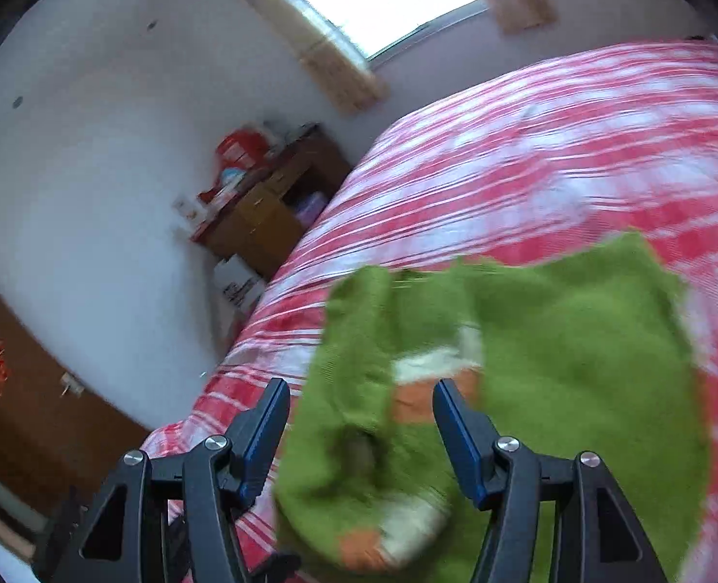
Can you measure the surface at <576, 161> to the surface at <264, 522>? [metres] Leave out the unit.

0.483

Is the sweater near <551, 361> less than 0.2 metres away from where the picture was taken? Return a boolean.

true

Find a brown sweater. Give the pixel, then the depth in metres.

brown sweater not found

